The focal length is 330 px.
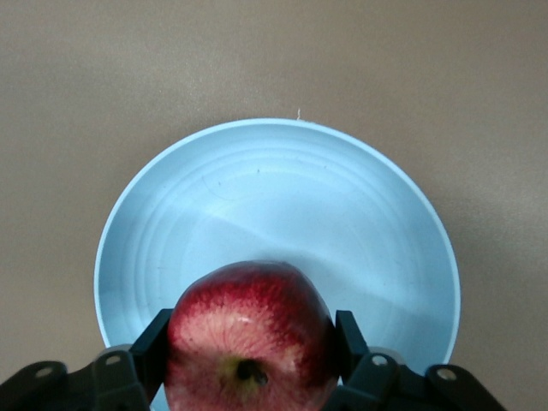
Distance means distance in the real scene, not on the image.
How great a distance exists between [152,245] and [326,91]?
135 millimetres

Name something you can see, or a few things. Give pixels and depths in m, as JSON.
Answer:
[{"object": "blue plate", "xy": [282, 197], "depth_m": 0.191}, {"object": "apple", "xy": [250, 334], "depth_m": 0.114}]

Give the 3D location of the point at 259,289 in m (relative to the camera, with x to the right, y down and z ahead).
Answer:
(-0.006, 0.030, 0.122)

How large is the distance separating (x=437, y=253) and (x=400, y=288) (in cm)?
3.0

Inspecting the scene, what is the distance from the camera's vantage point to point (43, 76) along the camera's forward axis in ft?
0.645

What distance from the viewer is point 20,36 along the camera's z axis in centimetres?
19.4

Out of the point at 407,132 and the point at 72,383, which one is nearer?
the point at 72,383

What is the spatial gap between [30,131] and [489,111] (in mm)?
269

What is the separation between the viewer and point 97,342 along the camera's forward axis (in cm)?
22.4

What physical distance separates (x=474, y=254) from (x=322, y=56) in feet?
0.473

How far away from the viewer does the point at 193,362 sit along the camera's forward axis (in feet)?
0.380

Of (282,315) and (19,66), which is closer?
(282,315)

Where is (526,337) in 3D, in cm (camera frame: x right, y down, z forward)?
(15.1, 7.8, 19.9)

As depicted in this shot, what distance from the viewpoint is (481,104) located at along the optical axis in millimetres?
180

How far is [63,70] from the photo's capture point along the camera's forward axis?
0.195 m

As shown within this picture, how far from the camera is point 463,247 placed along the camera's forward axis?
193 mm

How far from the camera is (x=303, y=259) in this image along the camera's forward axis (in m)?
0.197

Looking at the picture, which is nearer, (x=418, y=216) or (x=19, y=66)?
(x=418, y=216)
